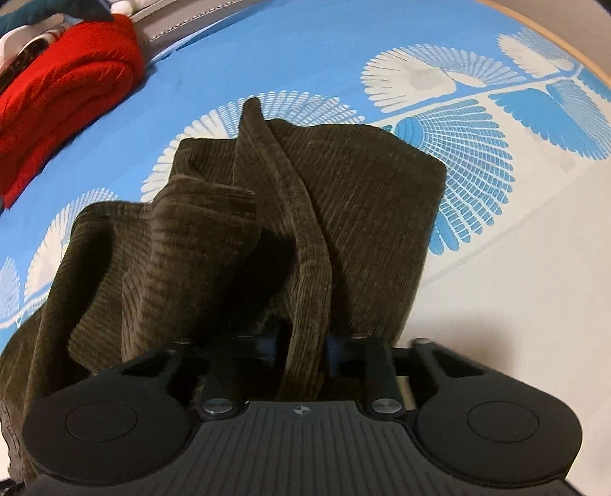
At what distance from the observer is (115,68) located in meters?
0.406

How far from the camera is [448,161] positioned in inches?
9.11

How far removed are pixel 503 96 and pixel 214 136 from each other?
1.235ft

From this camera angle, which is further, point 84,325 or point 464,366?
point 84,325

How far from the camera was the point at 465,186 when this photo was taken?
218mm

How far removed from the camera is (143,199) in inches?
11.69

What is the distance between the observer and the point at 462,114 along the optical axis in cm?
25.3

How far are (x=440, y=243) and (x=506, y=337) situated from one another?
89mm

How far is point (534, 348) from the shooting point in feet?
0.493

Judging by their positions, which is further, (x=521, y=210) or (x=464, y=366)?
(x=521, y=210)

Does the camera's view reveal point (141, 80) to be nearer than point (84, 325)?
No

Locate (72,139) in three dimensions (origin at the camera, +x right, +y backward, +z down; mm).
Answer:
(-557, -479, -288)

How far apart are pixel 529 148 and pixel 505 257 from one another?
148 millimetres

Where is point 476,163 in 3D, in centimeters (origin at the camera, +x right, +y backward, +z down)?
(16.6, -22.5, -9.0)

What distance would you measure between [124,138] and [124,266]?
0.297 metres

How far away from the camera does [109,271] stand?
0.233 metres

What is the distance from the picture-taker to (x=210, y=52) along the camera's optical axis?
0.461 m

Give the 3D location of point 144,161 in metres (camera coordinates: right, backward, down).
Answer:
(-0.216, -0.333, -0.132)

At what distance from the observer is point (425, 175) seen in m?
0.209

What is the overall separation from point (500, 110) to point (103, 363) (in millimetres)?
478

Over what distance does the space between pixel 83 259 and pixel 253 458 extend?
27.4cm

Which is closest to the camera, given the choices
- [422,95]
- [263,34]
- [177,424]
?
[177,424]

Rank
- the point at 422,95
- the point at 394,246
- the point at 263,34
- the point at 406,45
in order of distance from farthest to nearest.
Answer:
the point at 263,34 > the point at 406,45 > the point at 422,95 > the point at 394,246
